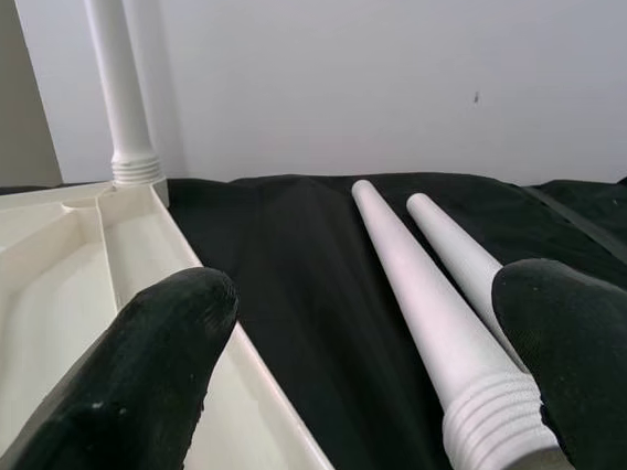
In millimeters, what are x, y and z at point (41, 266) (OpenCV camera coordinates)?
(-214, 25, 358)

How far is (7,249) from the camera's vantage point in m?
0.350

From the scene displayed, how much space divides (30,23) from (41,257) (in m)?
0.286

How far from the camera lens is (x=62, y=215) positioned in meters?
0.405

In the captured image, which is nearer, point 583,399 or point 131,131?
point 583,399

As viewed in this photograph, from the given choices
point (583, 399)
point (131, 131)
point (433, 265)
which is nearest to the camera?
point (583, 399)

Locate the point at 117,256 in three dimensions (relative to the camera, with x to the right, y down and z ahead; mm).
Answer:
(-157, 17, 364)

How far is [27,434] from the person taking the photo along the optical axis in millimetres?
58

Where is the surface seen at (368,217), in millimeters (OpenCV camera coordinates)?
(48, -15, 387)

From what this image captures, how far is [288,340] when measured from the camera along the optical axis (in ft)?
0.903

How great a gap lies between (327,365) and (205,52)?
0.399 m

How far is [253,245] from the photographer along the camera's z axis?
409 millimetres

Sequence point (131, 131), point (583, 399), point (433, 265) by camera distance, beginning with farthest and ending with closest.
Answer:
point (131, 131)
point (433, 265)
point (583, 399)

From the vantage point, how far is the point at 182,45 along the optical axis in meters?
0.507

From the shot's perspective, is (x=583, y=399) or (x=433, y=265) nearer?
(x=583, y=399)

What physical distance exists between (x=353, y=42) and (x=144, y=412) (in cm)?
48.2

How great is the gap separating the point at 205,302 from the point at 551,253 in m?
0.393

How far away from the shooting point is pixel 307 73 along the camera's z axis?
49.6cm

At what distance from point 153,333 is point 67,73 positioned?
0.550 meters

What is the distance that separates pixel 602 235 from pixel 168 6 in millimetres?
515

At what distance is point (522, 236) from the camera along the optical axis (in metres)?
0.432

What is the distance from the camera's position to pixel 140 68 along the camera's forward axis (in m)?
0.518

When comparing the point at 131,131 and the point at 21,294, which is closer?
the point at 21,294
